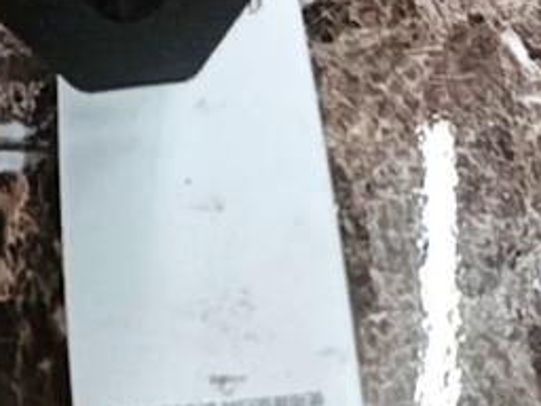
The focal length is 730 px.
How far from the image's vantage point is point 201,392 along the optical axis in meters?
0.083

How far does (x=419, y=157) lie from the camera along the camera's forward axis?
0.119 metres

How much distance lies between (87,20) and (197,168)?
2.8cm

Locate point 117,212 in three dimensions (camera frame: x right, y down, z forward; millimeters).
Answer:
(-19, 1, 90)

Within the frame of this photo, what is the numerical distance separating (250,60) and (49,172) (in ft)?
0.127

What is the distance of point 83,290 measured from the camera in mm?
86

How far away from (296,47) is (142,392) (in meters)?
0.050

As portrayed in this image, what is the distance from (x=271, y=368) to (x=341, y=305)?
1.2 centimetres

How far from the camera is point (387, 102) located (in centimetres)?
12.2

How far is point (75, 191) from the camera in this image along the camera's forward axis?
91mm

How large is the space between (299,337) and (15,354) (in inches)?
1.80

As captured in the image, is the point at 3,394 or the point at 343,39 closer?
the point at 3,394

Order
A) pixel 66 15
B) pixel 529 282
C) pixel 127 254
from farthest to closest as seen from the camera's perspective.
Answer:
pixel 529 282 → pixel 127 254 → pixel 66 15

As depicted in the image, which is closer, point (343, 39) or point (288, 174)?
point (288, 174)

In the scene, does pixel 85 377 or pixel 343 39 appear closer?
pixel 85 377

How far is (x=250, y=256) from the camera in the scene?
89 mm

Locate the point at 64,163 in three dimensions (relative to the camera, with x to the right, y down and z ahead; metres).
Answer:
(-0.027, -0.005, 0.092)

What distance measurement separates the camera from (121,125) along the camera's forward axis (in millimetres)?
94

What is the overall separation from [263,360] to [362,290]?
0.101 feet

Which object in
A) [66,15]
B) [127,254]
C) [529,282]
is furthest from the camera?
[529,282]

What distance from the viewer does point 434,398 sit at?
106 millimetres

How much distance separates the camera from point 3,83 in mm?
118

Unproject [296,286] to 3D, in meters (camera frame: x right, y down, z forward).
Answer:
(0.003, 0.010, 0.088)
